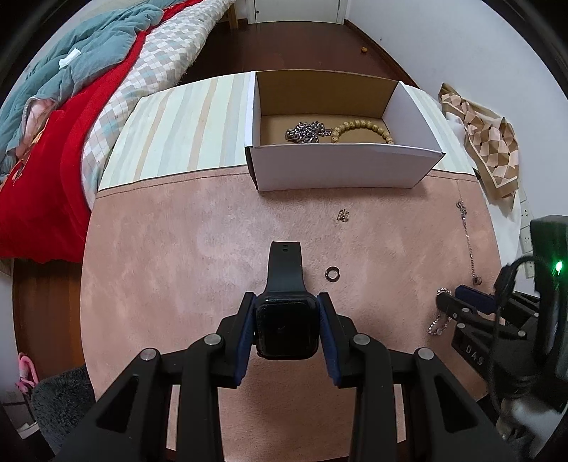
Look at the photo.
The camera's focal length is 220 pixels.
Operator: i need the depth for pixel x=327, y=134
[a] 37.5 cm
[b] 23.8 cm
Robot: b
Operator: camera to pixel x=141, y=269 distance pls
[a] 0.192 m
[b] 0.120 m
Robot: a
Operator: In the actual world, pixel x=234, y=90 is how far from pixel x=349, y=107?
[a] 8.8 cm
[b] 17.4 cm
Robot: b
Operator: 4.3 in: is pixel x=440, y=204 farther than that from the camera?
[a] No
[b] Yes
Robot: b
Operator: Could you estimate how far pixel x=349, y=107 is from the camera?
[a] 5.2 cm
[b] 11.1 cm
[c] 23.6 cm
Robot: c
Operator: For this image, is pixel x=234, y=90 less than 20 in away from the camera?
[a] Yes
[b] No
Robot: a
